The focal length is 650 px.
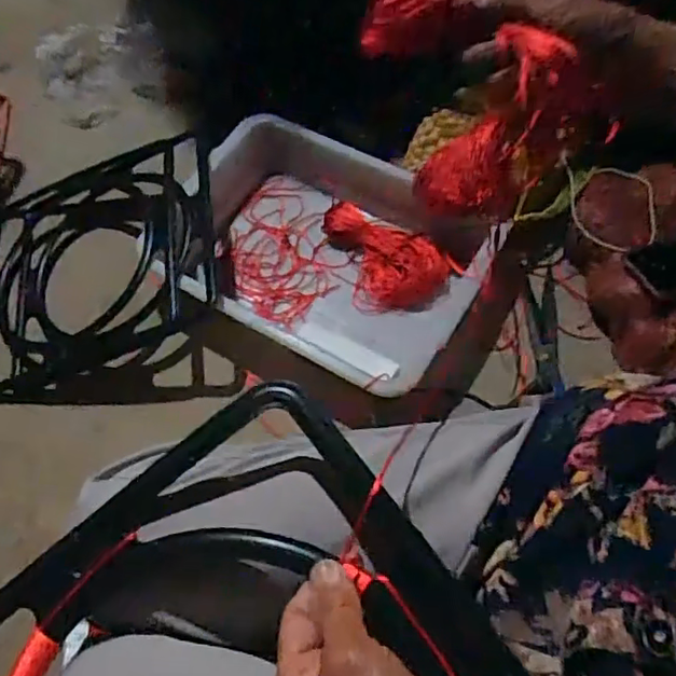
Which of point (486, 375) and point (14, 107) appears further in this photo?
point (14, 107)

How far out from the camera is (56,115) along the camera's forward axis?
1.133 metres

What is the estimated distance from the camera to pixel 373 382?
0.761 meters

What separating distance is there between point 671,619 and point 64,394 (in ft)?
2.524

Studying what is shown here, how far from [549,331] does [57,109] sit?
902mm

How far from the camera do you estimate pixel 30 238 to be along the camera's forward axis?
99.8 cm

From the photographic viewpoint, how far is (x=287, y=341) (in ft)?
2.610

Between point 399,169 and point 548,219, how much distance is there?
214mm

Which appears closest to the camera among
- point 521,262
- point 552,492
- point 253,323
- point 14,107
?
point 552,492

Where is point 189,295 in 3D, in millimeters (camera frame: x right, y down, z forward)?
(-189, -54, 829)

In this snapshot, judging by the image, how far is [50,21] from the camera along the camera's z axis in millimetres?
1431

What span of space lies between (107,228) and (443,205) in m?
0.510

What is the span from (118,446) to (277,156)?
18.18 inches

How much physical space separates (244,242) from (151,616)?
25.94 inches

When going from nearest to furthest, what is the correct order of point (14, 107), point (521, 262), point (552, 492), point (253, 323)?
1. point (552, 492)
2. point (253, 323)
3. point (521, 262)
4. point (14, 107)

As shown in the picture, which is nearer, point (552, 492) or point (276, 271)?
point (552, 492)

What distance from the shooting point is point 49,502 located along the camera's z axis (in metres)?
0.841

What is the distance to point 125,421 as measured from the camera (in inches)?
33.99

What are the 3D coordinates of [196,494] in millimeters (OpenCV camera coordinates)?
(-84, 93, 390)

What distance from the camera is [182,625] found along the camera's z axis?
0.383 metres

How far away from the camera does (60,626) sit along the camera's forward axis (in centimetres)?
37.1

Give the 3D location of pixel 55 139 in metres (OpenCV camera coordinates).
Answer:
(-0.497, -0.349, 1.140)
